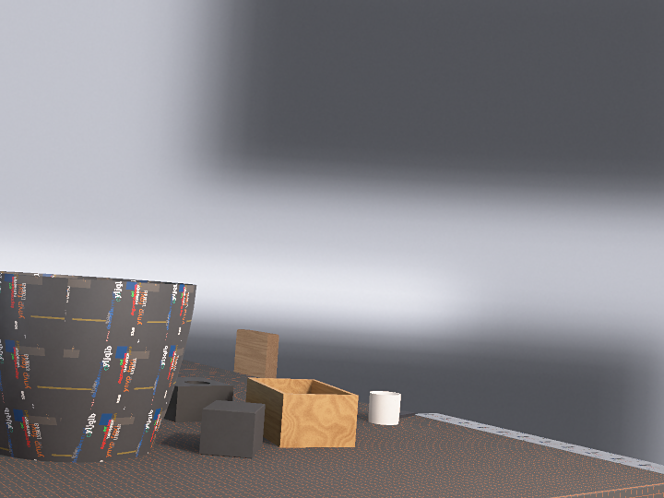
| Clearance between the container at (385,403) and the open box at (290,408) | 4 inches |
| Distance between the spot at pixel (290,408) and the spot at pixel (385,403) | 10 inches |
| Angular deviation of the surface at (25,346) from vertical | 9° |
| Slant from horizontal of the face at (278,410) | 89° |
